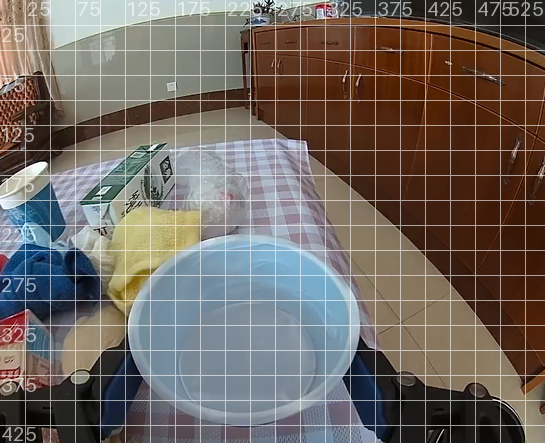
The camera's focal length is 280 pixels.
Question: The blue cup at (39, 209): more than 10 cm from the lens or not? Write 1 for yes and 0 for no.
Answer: 1

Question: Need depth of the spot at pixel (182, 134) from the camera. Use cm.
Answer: about 190.3 cm

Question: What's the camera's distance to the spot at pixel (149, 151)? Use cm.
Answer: about 27.8 cm

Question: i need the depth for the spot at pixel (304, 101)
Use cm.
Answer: about 141.0 cm

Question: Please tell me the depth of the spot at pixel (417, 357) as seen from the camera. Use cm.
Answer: about 57.9 cm

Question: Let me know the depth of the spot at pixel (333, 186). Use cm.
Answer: about 124.4 cm

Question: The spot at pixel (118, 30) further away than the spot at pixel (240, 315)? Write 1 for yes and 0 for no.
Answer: 1

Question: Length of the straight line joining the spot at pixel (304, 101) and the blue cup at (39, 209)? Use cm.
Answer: about 143.3 cm

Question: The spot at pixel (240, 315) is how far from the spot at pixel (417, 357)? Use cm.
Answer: about 66.5 cm

